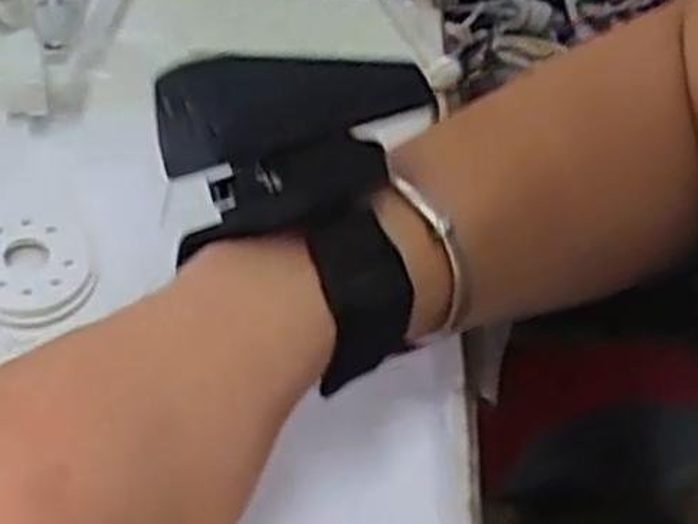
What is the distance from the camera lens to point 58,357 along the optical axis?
0.245 m

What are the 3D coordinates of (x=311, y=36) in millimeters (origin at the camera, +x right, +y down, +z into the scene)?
(-18, -105, 476)

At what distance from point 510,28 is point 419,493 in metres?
0.576

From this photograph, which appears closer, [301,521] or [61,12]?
[301,521]

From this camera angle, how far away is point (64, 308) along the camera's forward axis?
334 millimetres

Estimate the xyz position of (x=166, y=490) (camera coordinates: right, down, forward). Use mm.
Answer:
(-44, 55, 241)

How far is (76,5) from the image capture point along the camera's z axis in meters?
0.397

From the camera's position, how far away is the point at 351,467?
0.319m

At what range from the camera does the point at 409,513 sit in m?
0.314

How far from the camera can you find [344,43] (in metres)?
0.481

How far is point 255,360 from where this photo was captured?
0.827 feet

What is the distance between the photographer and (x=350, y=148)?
26.3 centimetres

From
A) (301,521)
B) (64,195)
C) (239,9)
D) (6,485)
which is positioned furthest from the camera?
(239,9)

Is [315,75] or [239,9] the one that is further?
[239,9]

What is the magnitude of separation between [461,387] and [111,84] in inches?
7.10

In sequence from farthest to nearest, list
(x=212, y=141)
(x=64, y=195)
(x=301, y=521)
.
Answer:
1. (x=64, y=195)
2. (x=301, y=521)
3. (x=212, y=141)

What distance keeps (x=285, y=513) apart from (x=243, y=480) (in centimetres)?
5.6

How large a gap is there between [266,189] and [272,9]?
237 millimetres

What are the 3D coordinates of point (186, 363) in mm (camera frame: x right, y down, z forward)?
(-40, 25, 245)

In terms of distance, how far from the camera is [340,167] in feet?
0.858

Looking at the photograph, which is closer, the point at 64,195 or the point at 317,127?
the point at 317,127

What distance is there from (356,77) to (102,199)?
0.452 feet

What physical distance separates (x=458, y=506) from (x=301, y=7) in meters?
0.254
